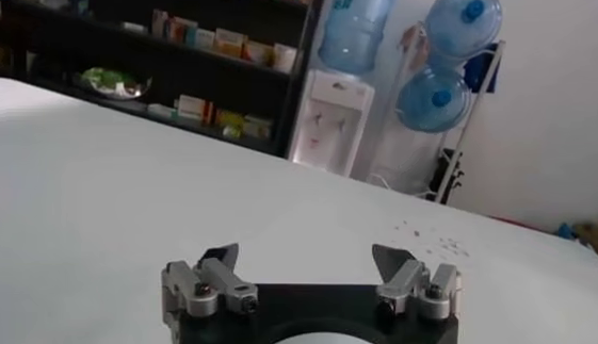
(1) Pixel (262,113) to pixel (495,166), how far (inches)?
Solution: 49.2 in
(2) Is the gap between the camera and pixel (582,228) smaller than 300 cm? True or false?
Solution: True
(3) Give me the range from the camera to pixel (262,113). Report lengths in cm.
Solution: 188.9 cm
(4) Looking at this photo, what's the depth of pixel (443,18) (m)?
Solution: 1.330 m
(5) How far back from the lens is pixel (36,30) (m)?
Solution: 1.938 m
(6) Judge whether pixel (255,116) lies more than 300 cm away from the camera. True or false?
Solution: False
